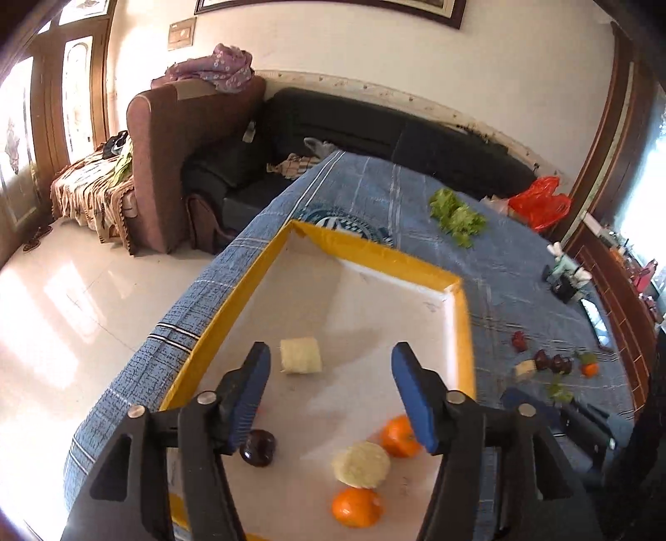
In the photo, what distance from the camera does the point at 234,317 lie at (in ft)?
0.74

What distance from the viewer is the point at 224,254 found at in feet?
1.00

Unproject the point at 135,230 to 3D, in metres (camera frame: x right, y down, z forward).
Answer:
(-1.155, -0.292, 1.157)

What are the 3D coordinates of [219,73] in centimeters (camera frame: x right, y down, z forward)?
(-55.0, -100.8, 85.1)

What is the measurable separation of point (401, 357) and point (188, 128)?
133.4cm

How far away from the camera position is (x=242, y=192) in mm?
1110

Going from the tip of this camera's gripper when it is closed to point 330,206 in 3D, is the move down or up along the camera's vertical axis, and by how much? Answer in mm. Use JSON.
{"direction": "up", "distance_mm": 159}

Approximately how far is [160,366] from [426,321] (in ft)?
0.95

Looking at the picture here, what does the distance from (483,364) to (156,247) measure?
1566mm

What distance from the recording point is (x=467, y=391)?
0.20 m

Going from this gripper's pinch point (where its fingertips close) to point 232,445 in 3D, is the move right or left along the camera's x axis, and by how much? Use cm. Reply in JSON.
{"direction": "left", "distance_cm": 3.0}

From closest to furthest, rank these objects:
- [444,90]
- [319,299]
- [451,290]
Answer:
[319,299], [451,290], [444,90]

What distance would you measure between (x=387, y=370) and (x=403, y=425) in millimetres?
70

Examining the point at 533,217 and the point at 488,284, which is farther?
the point at 533,217

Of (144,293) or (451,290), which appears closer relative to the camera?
(451,290)

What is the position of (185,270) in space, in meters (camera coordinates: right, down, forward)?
(-0.801, -0.053, 1.244)

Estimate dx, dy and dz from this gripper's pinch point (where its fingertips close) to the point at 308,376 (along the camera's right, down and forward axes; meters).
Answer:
(-0.021, 0.052, 0.088)

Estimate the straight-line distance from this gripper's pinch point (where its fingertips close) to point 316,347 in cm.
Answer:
8.4

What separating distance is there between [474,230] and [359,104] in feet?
3.94

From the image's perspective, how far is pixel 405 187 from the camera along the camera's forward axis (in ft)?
1.82

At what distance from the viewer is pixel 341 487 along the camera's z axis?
0.15 metres

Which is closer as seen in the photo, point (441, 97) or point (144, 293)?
point (144, 293)

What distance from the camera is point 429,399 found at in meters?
0.08

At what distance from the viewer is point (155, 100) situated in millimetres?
662

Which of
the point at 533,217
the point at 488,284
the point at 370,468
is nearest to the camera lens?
the point at 370,468

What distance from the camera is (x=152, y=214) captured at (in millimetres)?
1058

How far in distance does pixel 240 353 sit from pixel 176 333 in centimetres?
6.6
